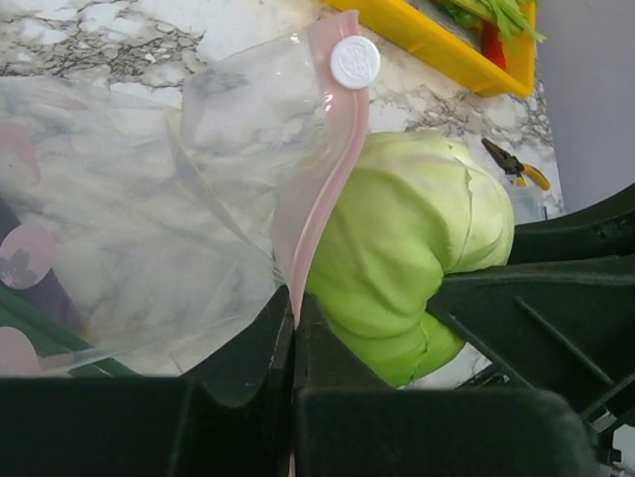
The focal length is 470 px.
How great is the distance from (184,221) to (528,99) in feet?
1.950

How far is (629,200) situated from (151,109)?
32.5cm

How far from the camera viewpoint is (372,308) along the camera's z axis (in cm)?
15.1

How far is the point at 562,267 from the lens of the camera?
0.553 feet

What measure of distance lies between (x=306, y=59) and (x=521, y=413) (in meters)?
0.138

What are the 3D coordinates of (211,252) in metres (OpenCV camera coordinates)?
(-0.088, 0.011, 0.389)

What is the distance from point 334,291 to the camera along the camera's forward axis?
0.502 ft

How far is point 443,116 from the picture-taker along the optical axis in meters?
0.593

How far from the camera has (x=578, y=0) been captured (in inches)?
28.60

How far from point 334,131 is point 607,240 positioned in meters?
0.136

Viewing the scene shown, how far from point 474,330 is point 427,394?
153 millimetres

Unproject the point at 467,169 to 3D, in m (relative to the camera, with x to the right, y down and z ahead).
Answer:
(0.050, -0.023, 0.156)

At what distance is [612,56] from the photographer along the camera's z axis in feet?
2.311

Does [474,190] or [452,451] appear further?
[474,190]

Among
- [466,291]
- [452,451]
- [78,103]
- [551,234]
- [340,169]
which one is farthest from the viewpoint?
[78,103]

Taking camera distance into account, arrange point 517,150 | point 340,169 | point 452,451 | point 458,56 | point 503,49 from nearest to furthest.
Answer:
point 452,451, point 340,169, point 458,56, point 503,49, point 517,150

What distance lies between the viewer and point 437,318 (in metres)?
0.172

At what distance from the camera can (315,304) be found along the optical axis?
0.416ft

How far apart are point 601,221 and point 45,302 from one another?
331mm

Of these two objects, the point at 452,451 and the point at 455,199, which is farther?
the point at 455,199

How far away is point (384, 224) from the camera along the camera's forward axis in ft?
0.484

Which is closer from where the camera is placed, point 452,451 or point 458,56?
point 452,451

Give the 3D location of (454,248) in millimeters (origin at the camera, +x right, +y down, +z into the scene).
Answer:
(44, 3, 151)
